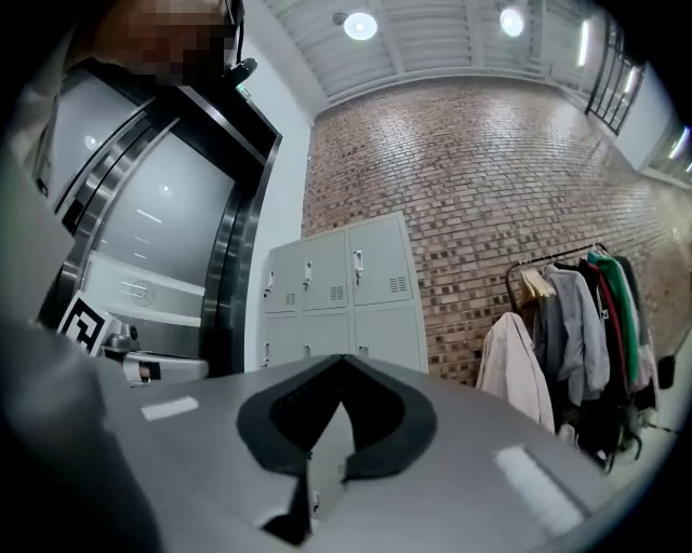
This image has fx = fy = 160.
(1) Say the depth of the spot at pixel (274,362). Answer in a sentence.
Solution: The camera is separated from the spot at pixel (274,362) by 32.6 inches.
